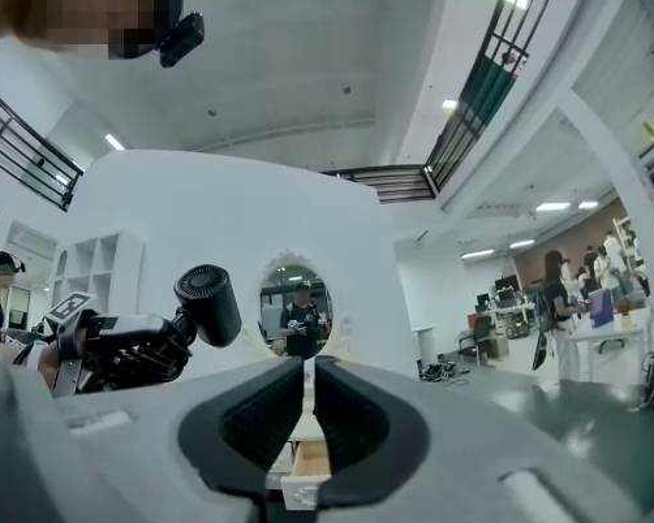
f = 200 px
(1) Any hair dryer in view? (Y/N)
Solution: Y
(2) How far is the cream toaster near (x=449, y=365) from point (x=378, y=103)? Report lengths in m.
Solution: I don't see the cream toaster anywhere in the frame.
